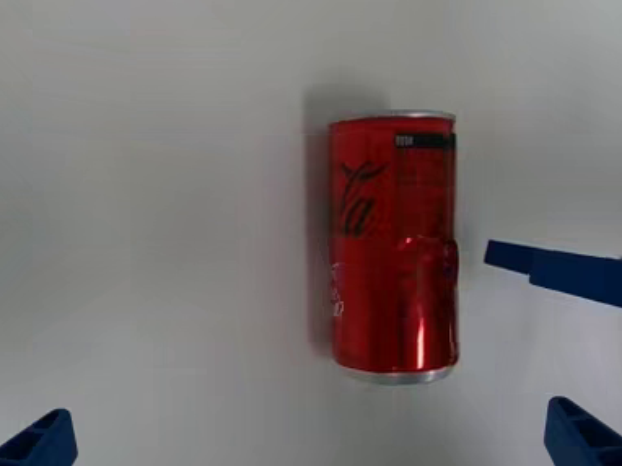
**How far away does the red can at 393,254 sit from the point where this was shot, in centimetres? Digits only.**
24.6

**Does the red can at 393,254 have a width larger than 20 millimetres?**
yes

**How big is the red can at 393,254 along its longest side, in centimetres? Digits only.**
10.3

